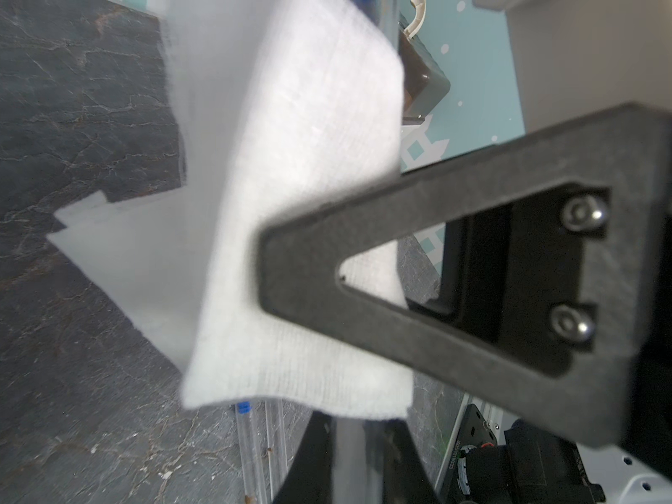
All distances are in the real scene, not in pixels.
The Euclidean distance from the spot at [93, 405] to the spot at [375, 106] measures 10 inches.
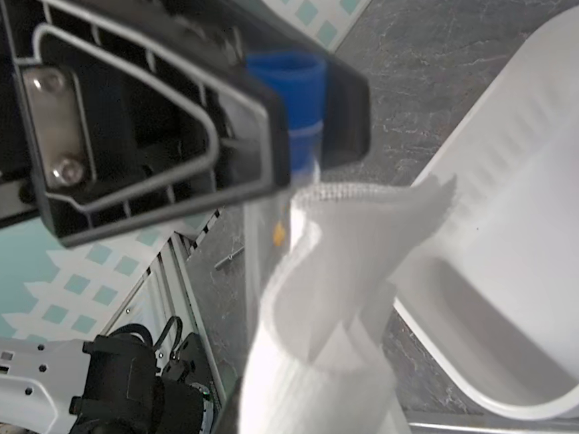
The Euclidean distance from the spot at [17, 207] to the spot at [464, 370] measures 10 inches.
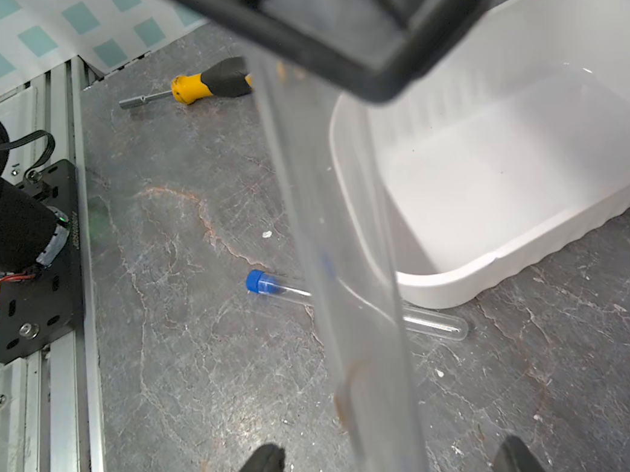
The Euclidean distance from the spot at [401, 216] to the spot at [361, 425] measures 6 inches.
